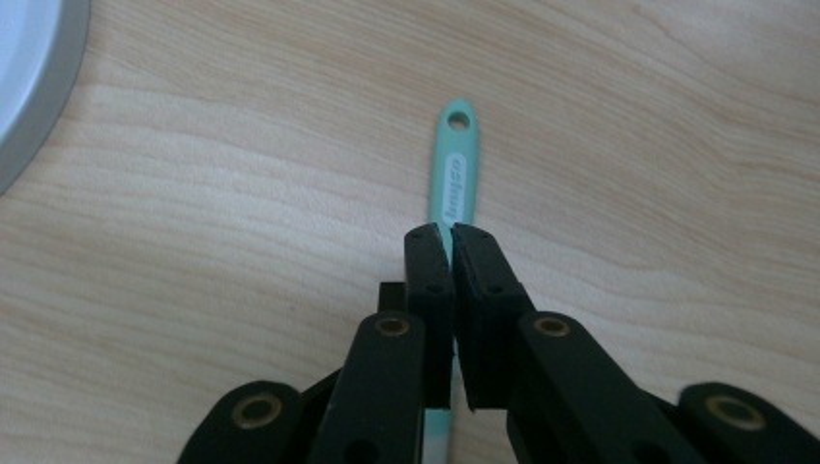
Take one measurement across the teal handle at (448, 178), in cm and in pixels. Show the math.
Real size ≈ 1.5 cm
Edges: (431, 177), (476, 181)
Size in pixels = sqrt((476 - 431)^2 + (181 - 177)^2) = 45 px
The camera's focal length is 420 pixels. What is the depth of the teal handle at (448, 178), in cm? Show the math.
Distance from the camera = focal length * real size / size in pixels = 420 * 1.5 / 45 = 14.0 cm
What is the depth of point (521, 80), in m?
0.153
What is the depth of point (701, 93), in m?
0.155
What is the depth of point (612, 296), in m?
0.141
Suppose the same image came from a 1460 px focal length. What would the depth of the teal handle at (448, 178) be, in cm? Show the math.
Distance from the camera = focal length * real size / size in pixels = 1460 * 1.5 / 45 = 48.7 cm
